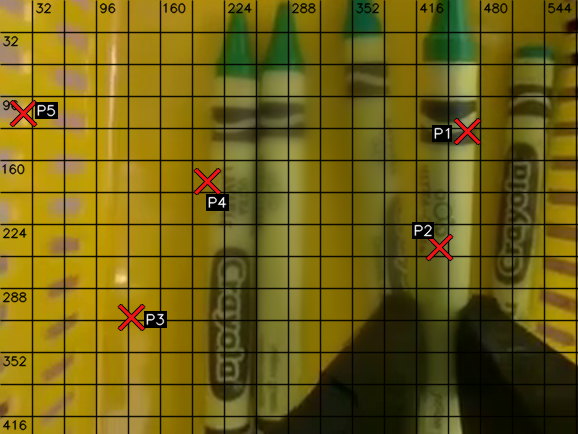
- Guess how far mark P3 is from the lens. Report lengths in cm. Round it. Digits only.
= 13
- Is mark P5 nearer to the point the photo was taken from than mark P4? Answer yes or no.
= yes
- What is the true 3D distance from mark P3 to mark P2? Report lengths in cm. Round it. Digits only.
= 6
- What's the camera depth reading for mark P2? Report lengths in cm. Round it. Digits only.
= 10
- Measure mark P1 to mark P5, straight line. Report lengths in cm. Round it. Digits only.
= 6
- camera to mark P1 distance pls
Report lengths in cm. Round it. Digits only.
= 9
